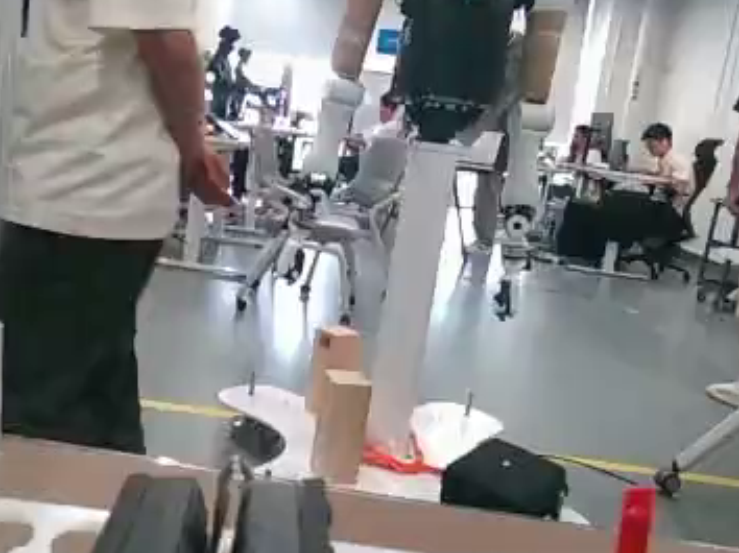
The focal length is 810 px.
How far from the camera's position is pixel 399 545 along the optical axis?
16.34 inches

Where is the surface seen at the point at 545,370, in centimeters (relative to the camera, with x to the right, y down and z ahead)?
(74.8, 40.4, 359.4)

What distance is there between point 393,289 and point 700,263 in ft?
18.958

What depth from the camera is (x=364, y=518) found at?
43.5cm

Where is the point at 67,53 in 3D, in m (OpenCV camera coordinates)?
(-0.437, -0.324, 1.123)

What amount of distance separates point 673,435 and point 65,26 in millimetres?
2610

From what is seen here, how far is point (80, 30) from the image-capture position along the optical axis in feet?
3.661

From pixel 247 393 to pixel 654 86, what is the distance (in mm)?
6631

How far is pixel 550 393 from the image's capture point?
10.811 ft

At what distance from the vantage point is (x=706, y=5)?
7575 millimetres

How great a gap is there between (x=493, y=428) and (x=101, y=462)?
2087 mm

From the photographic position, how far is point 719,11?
24.439 feet

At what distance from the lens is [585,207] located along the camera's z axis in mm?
6787

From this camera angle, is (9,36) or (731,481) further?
(9,36)

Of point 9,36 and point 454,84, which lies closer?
point 454,84

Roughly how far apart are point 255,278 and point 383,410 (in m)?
2.108

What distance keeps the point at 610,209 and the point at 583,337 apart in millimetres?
2630

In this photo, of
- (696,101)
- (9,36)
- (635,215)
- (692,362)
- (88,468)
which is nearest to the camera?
(88,468)

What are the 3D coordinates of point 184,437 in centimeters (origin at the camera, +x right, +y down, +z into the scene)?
(-52.9, 45.9, 226.7)

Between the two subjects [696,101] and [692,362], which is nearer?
[692,362]

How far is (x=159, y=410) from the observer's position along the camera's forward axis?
243.0 centimetres

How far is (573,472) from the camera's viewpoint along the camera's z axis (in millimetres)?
2539

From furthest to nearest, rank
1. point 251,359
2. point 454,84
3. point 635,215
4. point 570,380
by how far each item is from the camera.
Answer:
1. point 635,215
2. point 570,380
3. point 251,359
4. point 454,84
